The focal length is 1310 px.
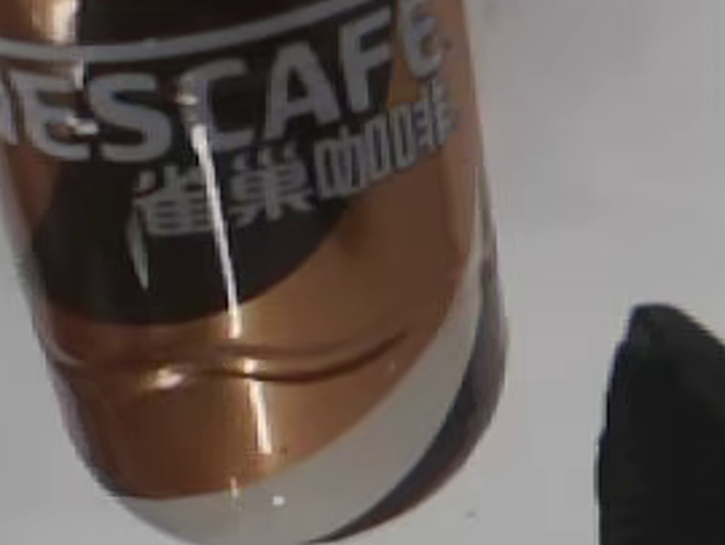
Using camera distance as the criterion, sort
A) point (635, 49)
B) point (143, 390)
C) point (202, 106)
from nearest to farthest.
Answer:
point (202, 106) → point (143, 390) → point (635, 49)

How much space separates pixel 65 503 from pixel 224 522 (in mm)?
83

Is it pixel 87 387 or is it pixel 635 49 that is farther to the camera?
pixel 635 49

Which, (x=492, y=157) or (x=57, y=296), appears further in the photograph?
(x=492, y=157)

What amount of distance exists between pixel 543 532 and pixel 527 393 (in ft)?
0.10

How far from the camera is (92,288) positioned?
137 millimetres

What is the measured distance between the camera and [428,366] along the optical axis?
0.490 feet

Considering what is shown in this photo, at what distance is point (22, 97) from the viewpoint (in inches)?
5.01

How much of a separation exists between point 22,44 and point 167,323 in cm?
3.3

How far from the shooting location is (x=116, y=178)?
12.8 cm

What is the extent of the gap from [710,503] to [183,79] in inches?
2.26

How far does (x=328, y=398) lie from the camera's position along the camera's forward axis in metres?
0.14

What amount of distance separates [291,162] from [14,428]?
0.353 feet

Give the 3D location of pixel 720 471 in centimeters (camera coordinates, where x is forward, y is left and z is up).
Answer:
(9.9, -2.5, -1.4)

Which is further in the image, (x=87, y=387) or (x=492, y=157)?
(x=492, y=157)

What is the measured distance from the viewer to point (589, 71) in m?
0.19

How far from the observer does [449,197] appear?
5.60 inches

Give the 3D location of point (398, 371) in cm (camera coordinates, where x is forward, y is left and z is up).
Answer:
(14.7, -0.4, -1.1)

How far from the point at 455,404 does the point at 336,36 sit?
51mm

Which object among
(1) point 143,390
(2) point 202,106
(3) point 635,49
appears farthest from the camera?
(3) point 635,49

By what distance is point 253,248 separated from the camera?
132mm

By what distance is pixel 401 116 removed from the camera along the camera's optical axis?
0.13m

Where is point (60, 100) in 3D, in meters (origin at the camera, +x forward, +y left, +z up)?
(0.125, 0.029, 0.016)
